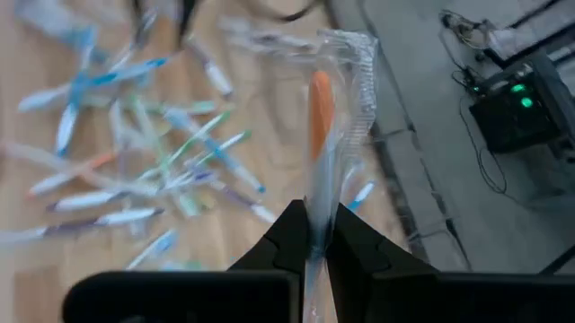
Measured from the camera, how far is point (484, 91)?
2.746 m

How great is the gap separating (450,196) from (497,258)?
59.6 centimetres

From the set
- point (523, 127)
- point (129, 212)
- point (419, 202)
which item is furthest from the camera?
point (523, 127)

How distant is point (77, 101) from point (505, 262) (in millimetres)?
2783

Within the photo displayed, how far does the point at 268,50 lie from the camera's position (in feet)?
1.844

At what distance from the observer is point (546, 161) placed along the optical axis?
9.738ft

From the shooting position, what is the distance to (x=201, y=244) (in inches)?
15.55

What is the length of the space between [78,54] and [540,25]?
3.992m

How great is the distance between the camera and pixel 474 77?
2.844m

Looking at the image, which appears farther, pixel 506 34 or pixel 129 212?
pixel 506 34

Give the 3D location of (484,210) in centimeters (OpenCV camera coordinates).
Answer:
(155.3, 37.6, 230.3)

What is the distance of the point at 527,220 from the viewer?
2.552 m

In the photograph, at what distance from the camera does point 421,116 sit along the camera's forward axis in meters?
2.329

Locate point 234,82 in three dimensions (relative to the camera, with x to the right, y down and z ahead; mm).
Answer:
(-92, -137, 502)

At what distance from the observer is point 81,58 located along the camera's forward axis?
388 mm

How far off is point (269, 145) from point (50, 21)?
1.130 feet
